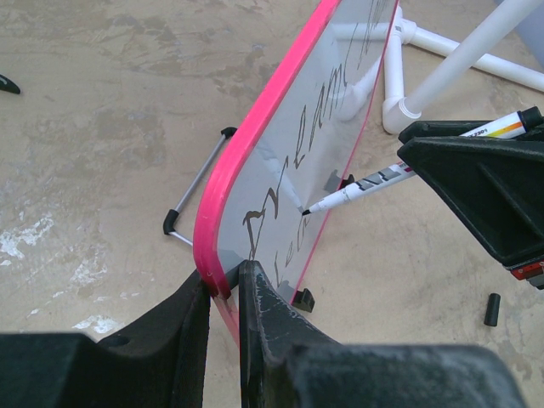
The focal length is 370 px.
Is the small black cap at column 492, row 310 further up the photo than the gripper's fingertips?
Nope
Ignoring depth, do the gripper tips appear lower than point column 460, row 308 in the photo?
Nope
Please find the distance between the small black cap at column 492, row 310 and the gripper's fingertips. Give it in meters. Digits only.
0.417
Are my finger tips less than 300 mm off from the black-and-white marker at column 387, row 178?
Yep
